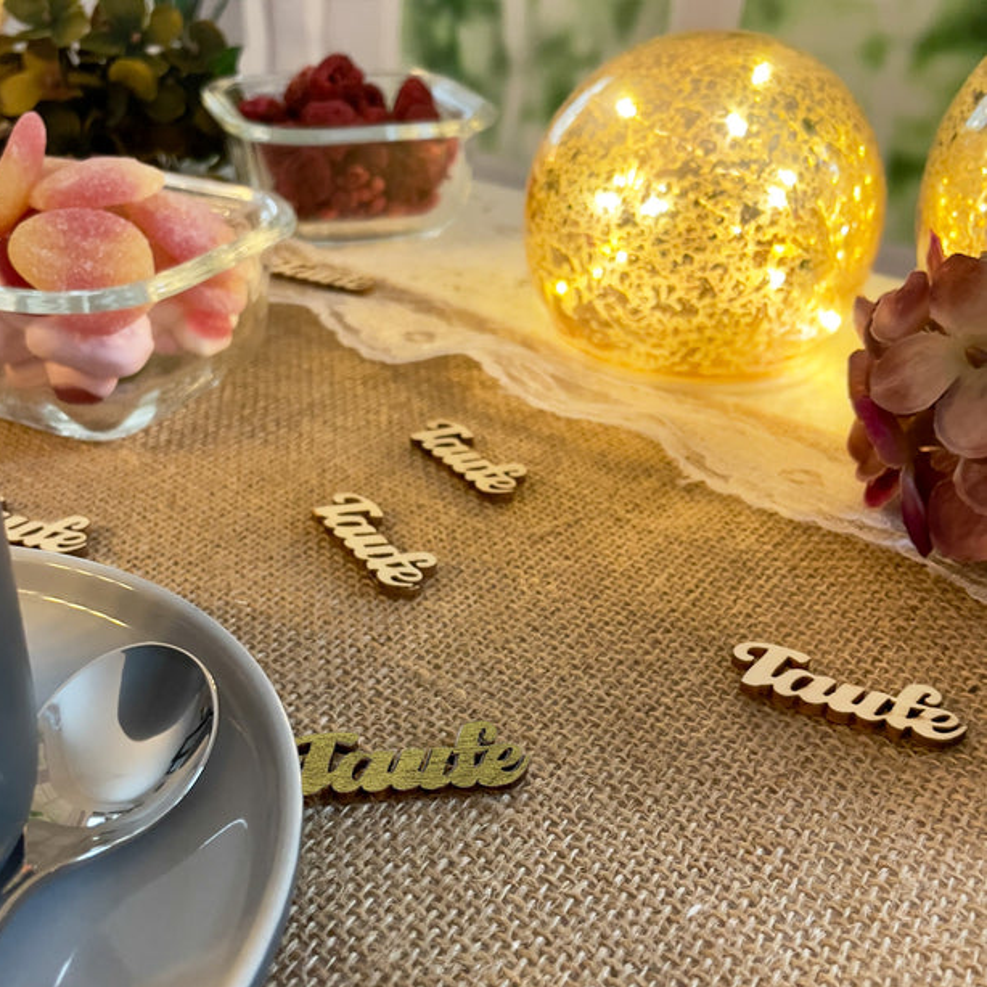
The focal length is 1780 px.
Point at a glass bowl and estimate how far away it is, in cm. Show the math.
Location: (357, 159)
Endpoints: (232, 147), (470, 169)
Apparent span = √((470 − 232)² + (169 − 147)²) = 239 px
Actual span ≈ 7.9 cm
Depth = focal length × actual span / apparent span = 1780 × 7.9 / 239 = 58.8 cm
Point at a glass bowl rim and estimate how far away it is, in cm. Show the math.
Location: (323, 135)
Endpoints: (204, 103), (497, 113)
Apparent span = √((497 − 204)² + (113 − 103)²) = 293 px
Actual span ≈ 9.6 cm
Depth = focal length × actual span / apparent span = 1780 × 9.6 / 293 = 58.3 cm
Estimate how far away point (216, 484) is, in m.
0.453
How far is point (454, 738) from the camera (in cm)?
38.0
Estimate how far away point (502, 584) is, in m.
0.420
